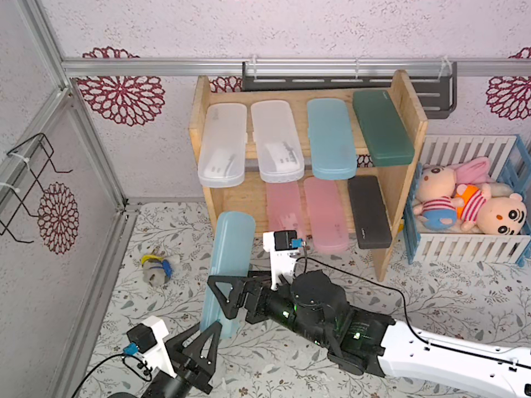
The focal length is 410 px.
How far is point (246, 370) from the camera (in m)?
0.908
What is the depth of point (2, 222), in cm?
73.5
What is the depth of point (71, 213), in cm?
103.2
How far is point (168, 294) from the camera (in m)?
1.033
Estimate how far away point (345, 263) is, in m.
1.098
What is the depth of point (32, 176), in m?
0.821
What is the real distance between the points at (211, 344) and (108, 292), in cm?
51.4
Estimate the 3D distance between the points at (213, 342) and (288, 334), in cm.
31.9
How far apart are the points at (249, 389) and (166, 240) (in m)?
0.489
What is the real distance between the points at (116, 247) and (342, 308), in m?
0.833
